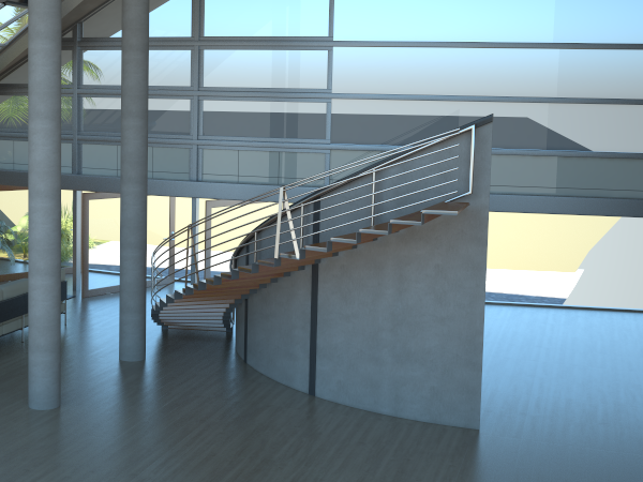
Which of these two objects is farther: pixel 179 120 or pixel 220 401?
pixel 179 120

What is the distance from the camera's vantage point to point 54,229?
11050 mm

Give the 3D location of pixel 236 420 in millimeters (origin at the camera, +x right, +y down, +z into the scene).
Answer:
(-1002, 2096, 11215)

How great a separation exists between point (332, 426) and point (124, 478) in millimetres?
2709

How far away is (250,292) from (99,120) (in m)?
6.48

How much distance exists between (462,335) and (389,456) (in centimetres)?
173

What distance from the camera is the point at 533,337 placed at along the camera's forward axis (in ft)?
51.8

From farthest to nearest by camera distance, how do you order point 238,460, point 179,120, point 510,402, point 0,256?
point 0,256 > point 179,120 > point 510,402 > point 238,460

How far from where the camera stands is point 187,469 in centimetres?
968

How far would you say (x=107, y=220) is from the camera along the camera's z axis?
17867mm

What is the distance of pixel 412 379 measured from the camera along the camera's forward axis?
1142 centimetres

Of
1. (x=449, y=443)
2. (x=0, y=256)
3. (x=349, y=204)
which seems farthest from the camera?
(x=0, y=256)

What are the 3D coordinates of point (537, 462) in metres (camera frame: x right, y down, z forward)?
(2.26, 2.32, 10.32)

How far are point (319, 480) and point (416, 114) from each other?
27.0 feet

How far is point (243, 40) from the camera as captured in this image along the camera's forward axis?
1660 centimetres

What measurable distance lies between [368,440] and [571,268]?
13293 mm

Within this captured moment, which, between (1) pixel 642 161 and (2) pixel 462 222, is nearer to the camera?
(2) pixel 462 222

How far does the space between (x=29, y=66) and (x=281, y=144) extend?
6464mm

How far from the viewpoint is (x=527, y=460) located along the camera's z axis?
34.0ft

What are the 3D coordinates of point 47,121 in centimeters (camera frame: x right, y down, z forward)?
(-318, -139, 1082)

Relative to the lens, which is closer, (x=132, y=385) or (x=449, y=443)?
(x=449, y=443)

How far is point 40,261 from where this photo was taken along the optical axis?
1103 cm

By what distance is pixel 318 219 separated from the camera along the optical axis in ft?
39.1
